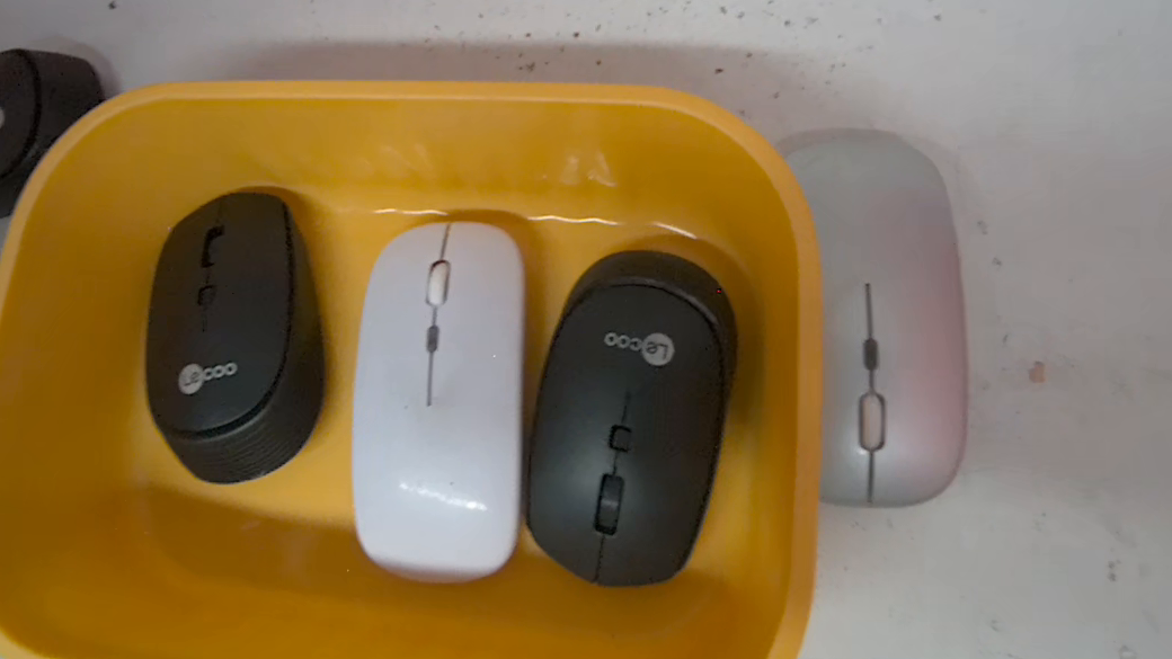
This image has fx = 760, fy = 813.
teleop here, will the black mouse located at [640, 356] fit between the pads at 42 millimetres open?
no
